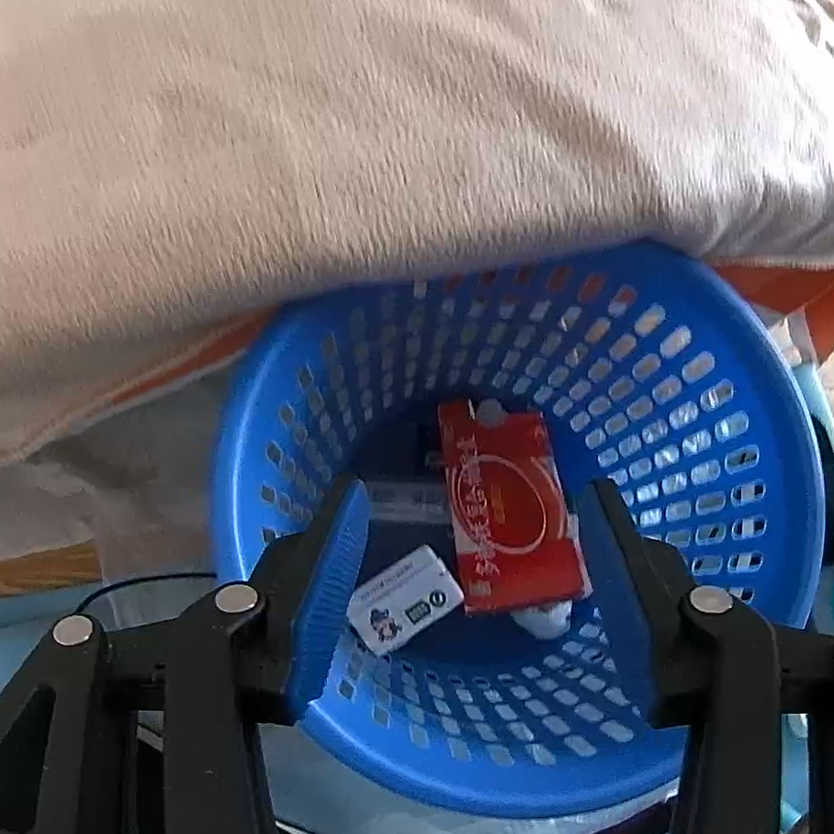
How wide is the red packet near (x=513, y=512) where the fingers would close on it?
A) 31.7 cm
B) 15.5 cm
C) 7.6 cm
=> C
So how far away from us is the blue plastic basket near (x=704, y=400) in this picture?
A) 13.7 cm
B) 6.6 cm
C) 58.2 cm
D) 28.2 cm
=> D
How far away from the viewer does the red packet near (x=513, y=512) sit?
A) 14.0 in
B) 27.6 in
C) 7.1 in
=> A
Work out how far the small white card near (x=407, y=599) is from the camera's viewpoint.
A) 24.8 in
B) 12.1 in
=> B
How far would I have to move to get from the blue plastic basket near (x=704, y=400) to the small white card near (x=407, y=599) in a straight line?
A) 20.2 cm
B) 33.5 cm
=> A
